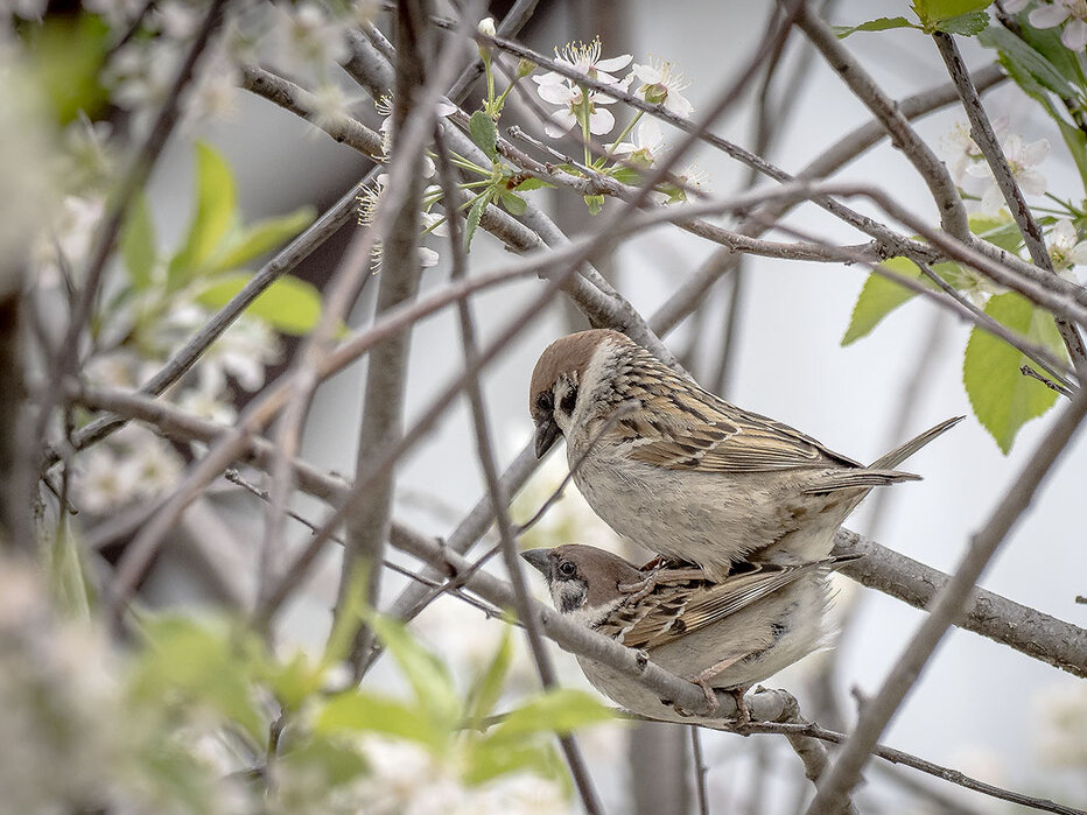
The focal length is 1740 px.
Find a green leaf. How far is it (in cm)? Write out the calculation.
Position in the image: (1004, 366)
Endpoints: (1001, 449), (1018, 296)
Size in pixels = sqrt((1018 - 1001)^2 + (449 - 296)^2) = 154 px
Real size: about 4.6 cm
Depth = focal length * real size / size in pixels = 1740 * 4.6 / 154 = 52.0 cm
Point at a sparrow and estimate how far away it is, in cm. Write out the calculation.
Position in the image: (693, 461)
Endpoints: (528, 393), (846, 517)
Size in pixels = sqrt((846 - 528)^2 + (517 - 393)^2) = 341 px
Real size: about 11.6 cm
Depth = focal length * real size / size in pixels = 1740 * 11.6 / 341 = 59.2 cm
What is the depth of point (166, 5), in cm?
32.5
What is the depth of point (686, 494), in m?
0.581
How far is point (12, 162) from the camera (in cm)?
28.5
